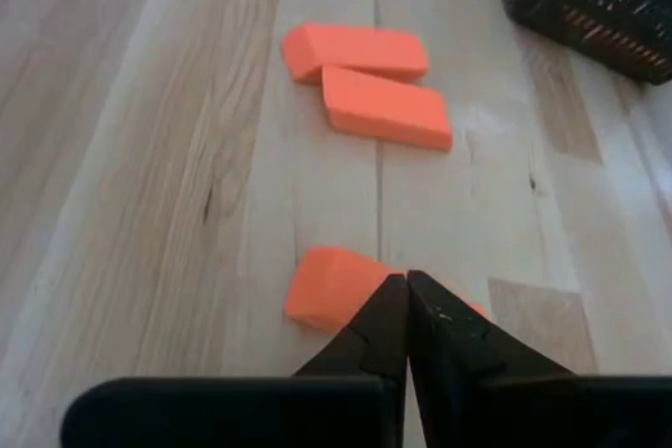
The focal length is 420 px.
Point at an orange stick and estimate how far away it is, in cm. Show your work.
Pixel: (381, 52)
Opposite edges: (283, 53), (426, 53)
Size in pixels = 426 - 283 = 143 px
True size ≈ 6.0 cm
Distance from the camera = focal length · true size / size in pixels = 420 · 6.0 / 143 = 17.6 cm
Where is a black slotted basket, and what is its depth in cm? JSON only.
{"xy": [655, 29], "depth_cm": 24.4}
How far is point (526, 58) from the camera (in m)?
0.235
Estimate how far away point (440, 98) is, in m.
0.169
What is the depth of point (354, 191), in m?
0.144
